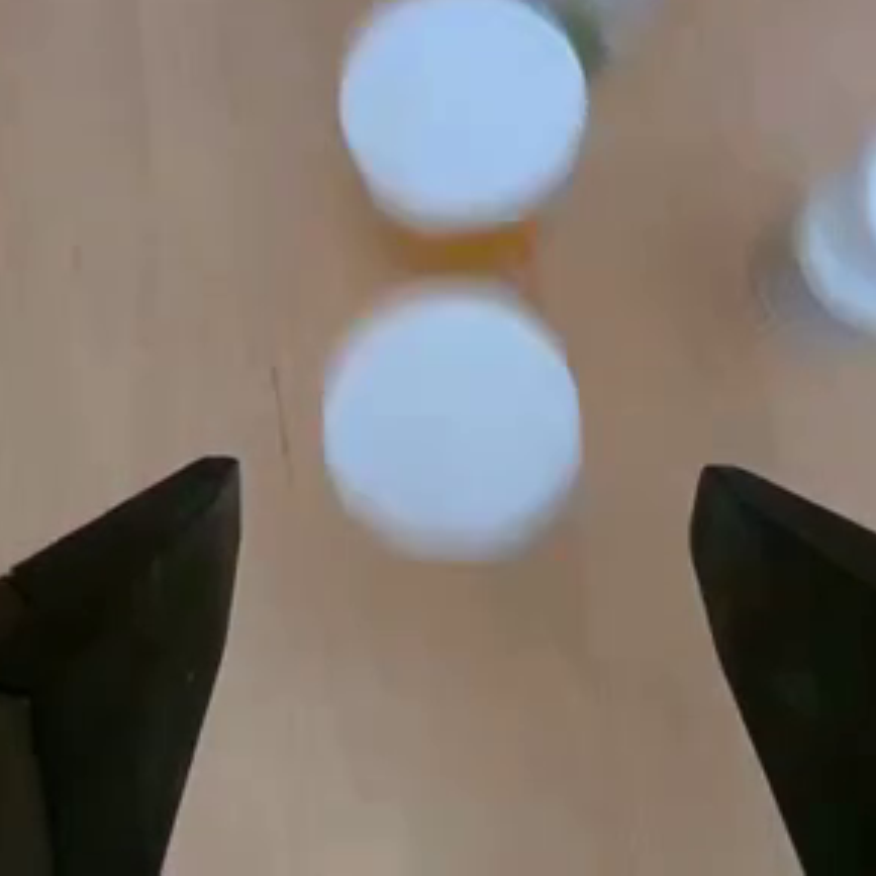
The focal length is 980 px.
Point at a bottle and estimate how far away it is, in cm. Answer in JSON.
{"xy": [456, 416], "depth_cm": 18.1}
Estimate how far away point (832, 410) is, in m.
0.24
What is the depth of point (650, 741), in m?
0.23
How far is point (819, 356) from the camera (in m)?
0.24
